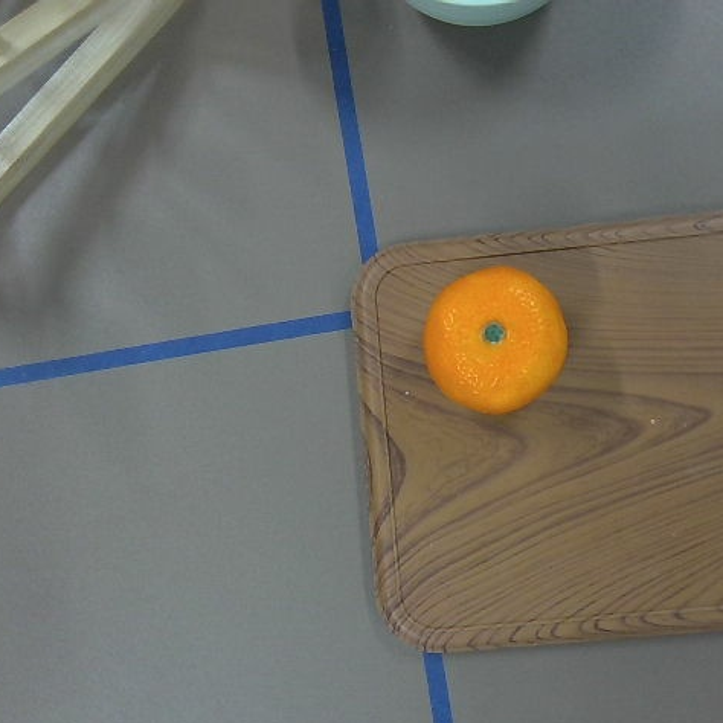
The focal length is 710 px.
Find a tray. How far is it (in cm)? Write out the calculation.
Location: (703, 479)
Edge pixels: (625, 225), (659, 634)
Size in pixels = sqrt((659 - 625)**2 + (634 - 225)**2) = 410 px
True size ~ 21.7 cm
Depth = focal length * true size / size in pixels = 710 * 21.7 / 410 = 37.6 cm
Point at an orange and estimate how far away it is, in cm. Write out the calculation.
Location: (494, 327)
Edge pixels: (443, 391), (545, 288)
Size in pixels = sqrt((545 - 443)**2 + (391 - 288)**2) = 145 px
True size ~ 6.9 cm
Depth = focal length * true size / size in pixels = 710 * 6.9 / 145 = 33.8 cm
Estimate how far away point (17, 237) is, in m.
0.409
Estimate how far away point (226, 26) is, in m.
0.415
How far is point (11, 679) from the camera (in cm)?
38.6
